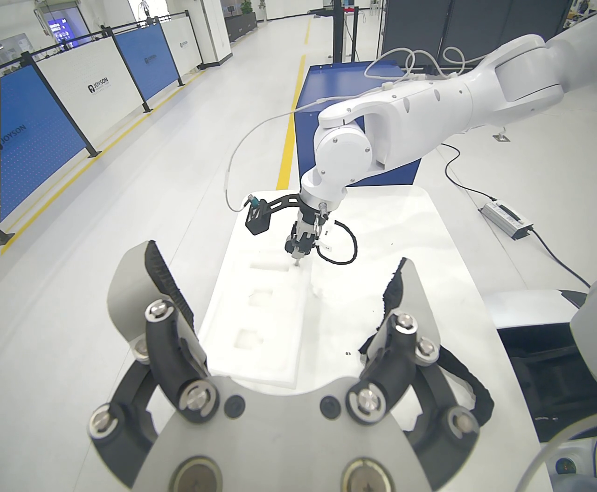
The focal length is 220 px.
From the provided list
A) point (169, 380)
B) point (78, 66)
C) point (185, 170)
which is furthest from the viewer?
point (78, 66)

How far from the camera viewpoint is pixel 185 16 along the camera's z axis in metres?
4.168

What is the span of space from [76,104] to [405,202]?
12.235 ft

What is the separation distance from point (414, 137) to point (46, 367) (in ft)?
5.958

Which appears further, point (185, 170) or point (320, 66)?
point (185, 170)

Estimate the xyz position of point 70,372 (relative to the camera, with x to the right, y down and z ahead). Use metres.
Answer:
(-1.103, 0.623, 1.055)

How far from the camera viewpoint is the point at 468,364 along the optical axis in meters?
0.379

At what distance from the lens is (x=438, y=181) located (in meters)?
1.673

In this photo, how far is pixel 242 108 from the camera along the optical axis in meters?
3.047

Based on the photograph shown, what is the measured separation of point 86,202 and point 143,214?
2.551 feet

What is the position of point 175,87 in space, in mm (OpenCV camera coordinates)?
(-2187, -3216, 4238)

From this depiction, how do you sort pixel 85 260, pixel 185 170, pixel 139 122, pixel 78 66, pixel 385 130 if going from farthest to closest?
pixel 139 122 → pixel 78 66 → pixel 185 170 → pixel 85 260 → pixel 385 130

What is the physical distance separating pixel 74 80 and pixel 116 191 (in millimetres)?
1690

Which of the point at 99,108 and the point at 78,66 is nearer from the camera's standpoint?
the point at 78,66

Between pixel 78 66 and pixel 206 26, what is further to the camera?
pixel 206 26

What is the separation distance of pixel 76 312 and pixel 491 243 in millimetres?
2512

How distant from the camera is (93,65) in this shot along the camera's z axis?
2569 millimetres

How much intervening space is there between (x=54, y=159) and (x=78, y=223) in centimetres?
118.1

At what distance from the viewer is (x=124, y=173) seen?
230.7cm

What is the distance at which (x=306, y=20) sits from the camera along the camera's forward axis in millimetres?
5822

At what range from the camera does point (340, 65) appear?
3.330ft

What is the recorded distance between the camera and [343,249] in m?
0.585

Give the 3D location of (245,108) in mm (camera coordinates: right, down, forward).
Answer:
(-563, -1960, 3033)
